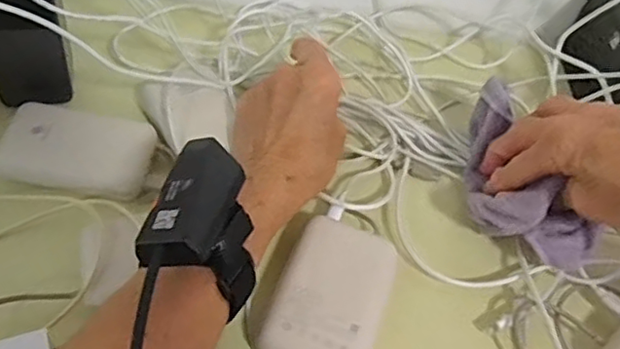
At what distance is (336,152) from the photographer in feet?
1.30

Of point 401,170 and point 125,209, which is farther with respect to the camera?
point 401,170

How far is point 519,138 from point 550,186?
0.04m

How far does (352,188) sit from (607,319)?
18.6 cm

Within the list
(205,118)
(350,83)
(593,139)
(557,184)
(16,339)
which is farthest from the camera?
(350,83)

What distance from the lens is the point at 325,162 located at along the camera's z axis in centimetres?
38.5

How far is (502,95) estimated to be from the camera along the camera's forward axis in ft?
1.50

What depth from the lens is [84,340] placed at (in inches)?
10.56

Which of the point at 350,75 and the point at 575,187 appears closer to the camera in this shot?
the point at 575,187

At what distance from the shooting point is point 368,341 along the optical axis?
1.151 ft

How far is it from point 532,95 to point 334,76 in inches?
8.94

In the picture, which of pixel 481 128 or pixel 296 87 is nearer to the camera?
pixel 296 87

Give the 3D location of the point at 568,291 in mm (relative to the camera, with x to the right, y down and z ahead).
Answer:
(171, 78, 420)

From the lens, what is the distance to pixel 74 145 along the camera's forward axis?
1.331ft

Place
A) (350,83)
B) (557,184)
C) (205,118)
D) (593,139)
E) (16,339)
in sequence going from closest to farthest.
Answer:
1. (16,339)
2. (593,139)
3. (557,184)
4. (205,118)
5. (350,83)

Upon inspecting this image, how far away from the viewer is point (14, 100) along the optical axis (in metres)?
0.45

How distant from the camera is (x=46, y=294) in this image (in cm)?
35.2

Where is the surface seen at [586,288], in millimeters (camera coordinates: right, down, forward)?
(182, 75, 420)

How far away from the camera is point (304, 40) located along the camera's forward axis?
0.45 meters

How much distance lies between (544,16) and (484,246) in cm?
25.4

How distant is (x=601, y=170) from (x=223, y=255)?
21.5 cm

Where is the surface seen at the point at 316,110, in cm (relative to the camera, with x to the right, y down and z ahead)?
(0.4, -4.1, 38.8)

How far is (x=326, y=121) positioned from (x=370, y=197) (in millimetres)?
81
